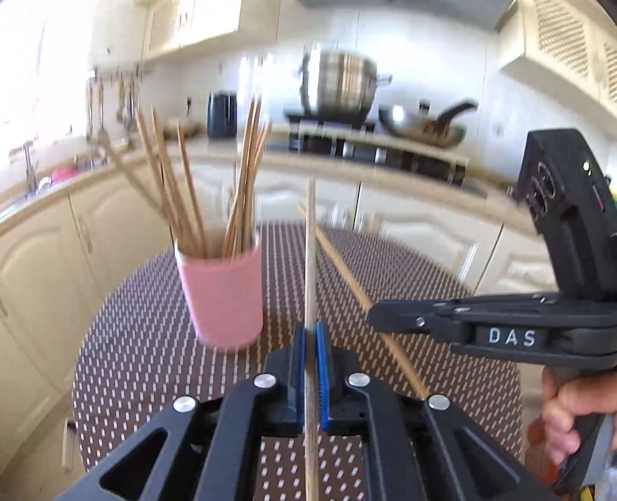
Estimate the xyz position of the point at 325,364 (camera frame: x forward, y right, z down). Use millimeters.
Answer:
(84, 6, 40)

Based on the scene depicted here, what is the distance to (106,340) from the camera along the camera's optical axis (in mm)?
217

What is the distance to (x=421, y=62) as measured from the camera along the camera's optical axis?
81.5cm

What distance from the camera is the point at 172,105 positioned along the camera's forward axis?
1292 millimetres

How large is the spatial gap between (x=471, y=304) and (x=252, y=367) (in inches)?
7.79

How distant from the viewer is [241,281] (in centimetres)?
21.2

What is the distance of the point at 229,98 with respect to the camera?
940mm

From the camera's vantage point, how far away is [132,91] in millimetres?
997

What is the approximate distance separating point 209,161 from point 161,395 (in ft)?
2.549

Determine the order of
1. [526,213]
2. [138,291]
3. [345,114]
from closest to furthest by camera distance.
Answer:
[138,291] → [526,213] → [345,114]

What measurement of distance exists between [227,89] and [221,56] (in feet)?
0.762

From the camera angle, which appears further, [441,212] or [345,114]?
[345,114]

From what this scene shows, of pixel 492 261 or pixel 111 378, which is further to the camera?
pixel 492 261

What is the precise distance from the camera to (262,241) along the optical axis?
1.439ft

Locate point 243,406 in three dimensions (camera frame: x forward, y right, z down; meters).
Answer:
(0.061, -0.018, 0.043)

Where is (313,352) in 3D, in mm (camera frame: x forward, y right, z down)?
(113, 2, 47)

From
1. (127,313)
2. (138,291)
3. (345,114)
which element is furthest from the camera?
(345,114)

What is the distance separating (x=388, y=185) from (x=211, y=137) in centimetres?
83.1

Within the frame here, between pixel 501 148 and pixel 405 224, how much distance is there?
73.7cm

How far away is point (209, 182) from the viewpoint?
837 mm

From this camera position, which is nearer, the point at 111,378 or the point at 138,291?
the point at 111,378

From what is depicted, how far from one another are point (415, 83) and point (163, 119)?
1419 mm

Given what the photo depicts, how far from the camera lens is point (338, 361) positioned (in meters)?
0.088
